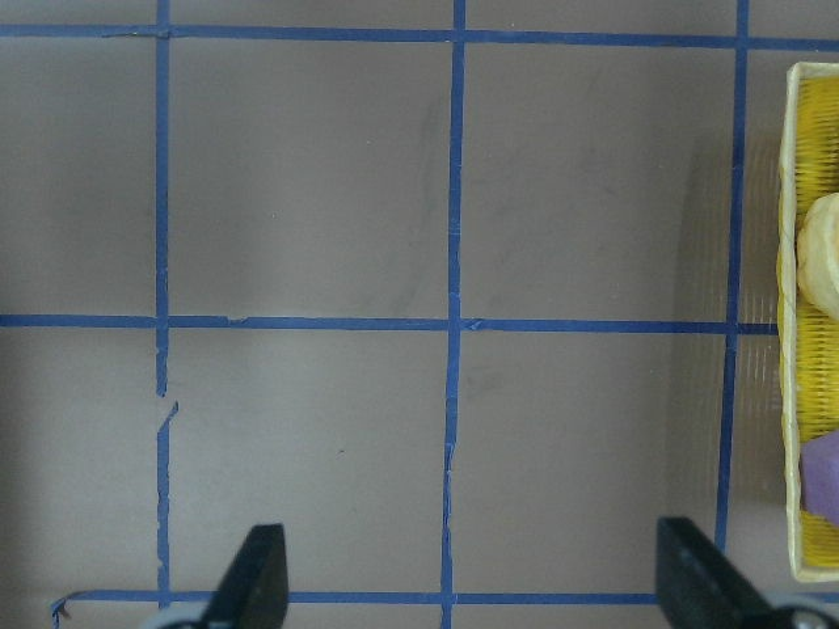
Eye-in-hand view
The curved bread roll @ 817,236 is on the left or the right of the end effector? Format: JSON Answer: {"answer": "right"}
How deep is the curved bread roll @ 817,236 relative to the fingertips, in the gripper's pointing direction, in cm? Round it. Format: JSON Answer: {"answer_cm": 32}
